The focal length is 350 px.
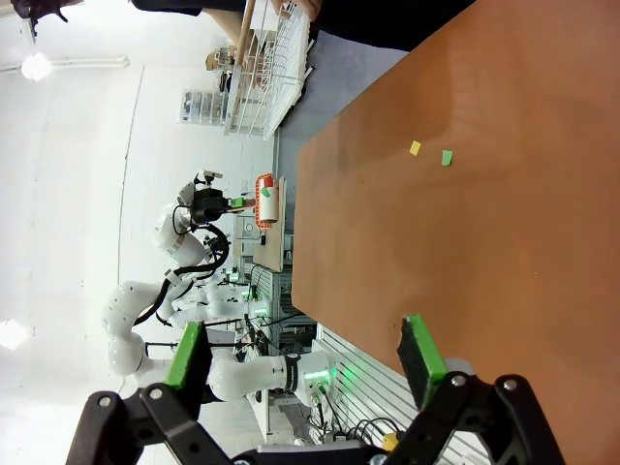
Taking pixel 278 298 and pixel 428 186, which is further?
pixel 278 298

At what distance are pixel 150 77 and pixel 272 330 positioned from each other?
10.445 feet

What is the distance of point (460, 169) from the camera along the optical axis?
485 mm

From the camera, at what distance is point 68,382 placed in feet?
9.624

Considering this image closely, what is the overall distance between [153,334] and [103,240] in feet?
3.645

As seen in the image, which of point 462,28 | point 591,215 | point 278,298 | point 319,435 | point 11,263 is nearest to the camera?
point 591,215

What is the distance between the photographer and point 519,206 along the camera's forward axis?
0.372 meters

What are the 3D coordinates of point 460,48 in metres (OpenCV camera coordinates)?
(0.240, -0.304, 0.468)

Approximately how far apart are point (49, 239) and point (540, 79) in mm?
4040

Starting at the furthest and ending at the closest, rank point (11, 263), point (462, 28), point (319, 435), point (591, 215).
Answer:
point (11, 263) → point (319, 435) → point (462, 28) → point (591, 215)

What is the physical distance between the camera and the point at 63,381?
291.1cm

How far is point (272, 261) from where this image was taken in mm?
2322

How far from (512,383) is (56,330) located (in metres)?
4.080

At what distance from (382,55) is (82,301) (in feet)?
11.741

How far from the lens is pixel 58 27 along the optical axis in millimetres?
2592

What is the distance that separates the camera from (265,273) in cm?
258.3

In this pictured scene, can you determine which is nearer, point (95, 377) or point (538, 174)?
point (538, 174)

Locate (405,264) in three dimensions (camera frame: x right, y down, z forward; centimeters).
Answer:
(17.4, 4.7, 62.6)

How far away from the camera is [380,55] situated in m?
2.154

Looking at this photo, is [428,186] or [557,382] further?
[428,186]

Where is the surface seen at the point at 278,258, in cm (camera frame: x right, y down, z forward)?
(-20.4, 11.9, 221.3)

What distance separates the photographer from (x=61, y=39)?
2.743m

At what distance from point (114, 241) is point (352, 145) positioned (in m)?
3.204
